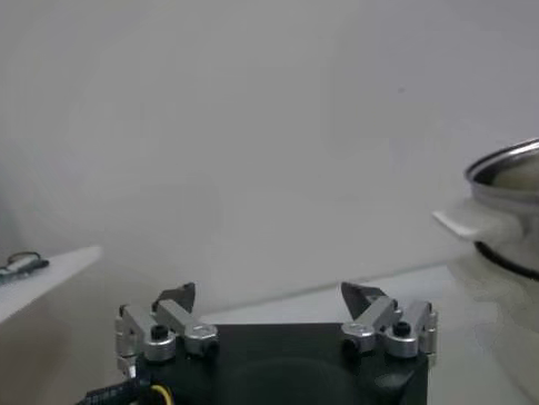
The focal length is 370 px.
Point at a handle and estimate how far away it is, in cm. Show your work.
Pixel: (477, 224)
Edge pixels: (445, 210), (519, 239)
Size in the image = sqrt((519 - 445)**2 + (239 - 210)**2) = 79 px
Actual size ~ 7.0 cm
Depth = focal length * actual size / size in the image = 370 * 7.0 / 79 = 32.8 cm
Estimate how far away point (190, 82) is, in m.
0.656
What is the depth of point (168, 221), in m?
0.713
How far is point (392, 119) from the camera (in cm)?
63.0
